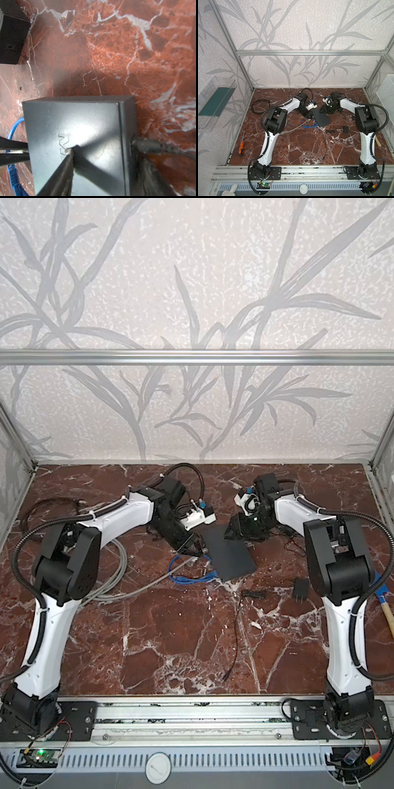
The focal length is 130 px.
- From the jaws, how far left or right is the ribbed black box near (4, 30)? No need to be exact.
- Left by 11 centimeters
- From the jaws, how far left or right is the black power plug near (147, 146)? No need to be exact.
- Right by 3 centimeters
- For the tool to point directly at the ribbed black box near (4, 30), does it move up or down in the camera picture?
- Up
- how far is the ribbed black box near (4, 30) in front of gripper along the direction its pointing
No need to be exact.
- Approximately 9 centimeters
